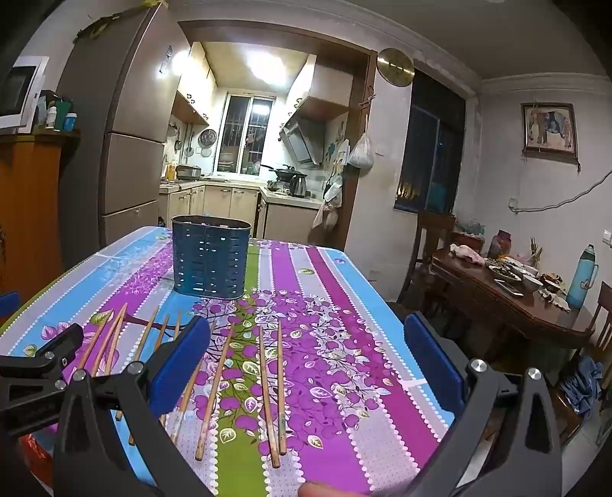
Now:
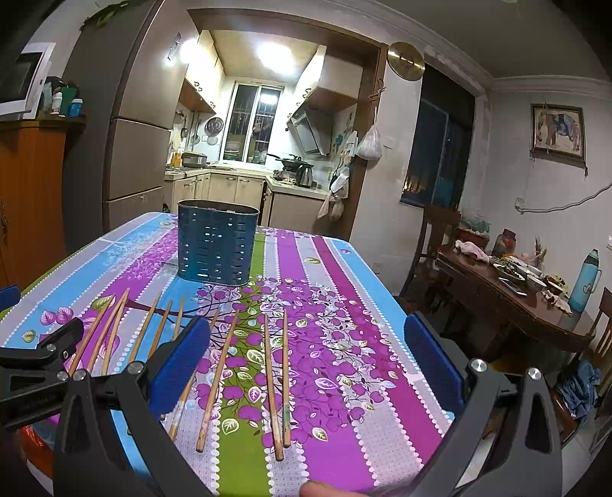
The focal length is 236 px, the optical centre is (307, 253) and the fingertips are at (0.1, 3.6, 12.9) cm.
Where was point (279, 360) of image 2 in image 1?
[274, 371]
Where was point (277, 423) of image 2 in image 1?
[273, 431]
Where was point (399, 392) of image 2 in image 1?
[394, 399]
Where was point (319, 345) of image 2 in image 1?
[313, 355]
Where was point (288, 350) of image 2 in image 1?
[283, 361]
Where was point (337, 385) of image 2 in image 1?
[331, 393]
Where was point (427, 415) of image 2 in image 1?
[422, 420]
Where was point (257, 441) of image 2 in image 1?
[254, 449]
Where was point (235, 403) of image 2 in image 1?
[232, 413]
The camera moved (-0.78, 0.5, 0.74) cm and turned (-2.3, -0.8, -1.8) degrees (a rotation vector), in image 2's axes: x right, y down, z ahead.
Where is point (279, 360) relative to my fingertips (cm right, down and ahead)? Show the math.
Same point in image 1: (274, 371)
Lens distortion: too large to triangulate
Depth: about 28.4 cm
Right of the camera: about -3.7 cm
Down from the camera: about 14.1 cm
From the fingertips = (right, down, depth) - fingertips = (-3.7, 14.1, 28.4) - (0.1, 3.6, 12.9) = (-3.8, 10.5, 15.5) cm
Would closing now pinch that exact spot? no
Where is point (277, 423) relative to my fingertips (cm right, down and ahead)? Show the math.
Same point in image 1: (273, 431)
Lens distortion: too large to triangulate
Depth: about 19.1 cm
Right of the camera: about -3.0 cm
Down from the camera: about 17.2 cm
From the fingertips = (right, down, depth) - fingertips = (-3.0, 17.2, 19.1) - (0.1, 3.6, 12.9) = (-3.1, 13.6, 6.2) cm
Would closing now pinch that exact spot? no
